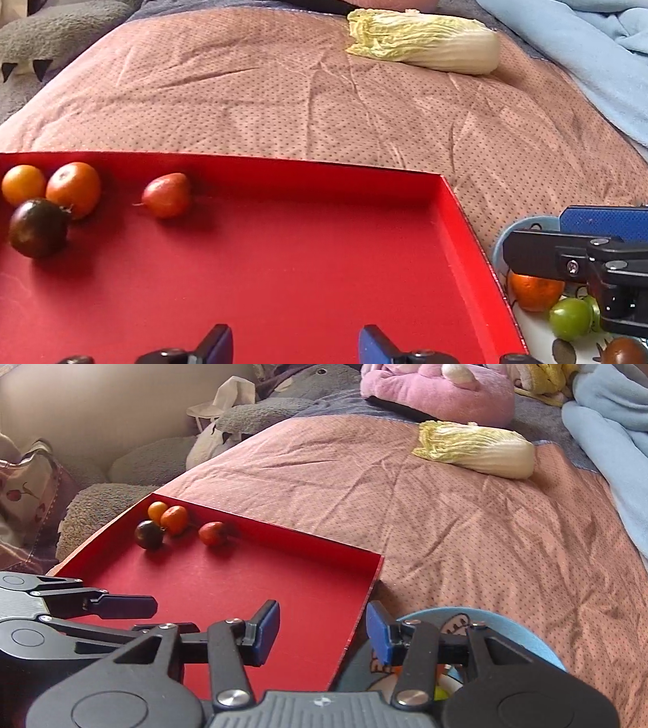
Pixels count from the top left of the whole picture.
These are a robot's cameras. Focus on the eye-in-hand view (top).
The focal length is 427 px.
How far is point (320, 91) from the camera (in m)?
0.428
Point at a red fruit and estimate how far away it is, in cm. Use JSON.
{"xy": [167, 194], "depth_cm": 25.7}
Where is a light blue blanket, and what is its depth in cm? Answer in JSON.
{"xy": [619, 29], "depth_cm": 59.1}
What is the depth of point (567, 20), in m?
0.562
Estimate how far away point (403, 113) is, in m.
0.421
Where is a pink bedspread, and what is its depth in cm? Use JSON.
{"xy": [289, 97], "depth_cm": 41.4}
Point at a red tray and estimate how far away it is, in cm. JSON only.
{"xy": [289, 279], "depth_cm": 25.5}
